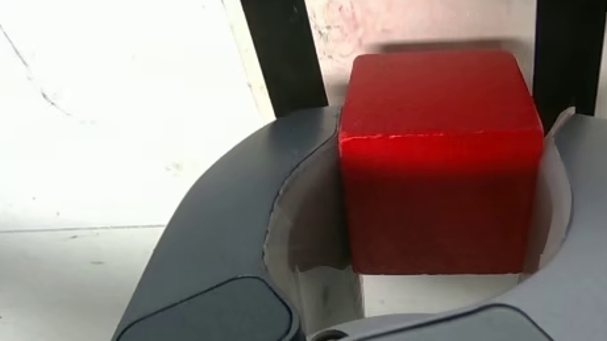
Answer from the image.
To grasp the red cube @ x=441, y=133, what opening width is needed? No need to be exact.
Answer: 4 cm
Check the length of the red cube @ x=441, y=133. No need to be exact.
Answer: 5 cm
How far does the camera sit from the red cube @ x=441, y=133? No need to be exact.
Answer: 10 cm
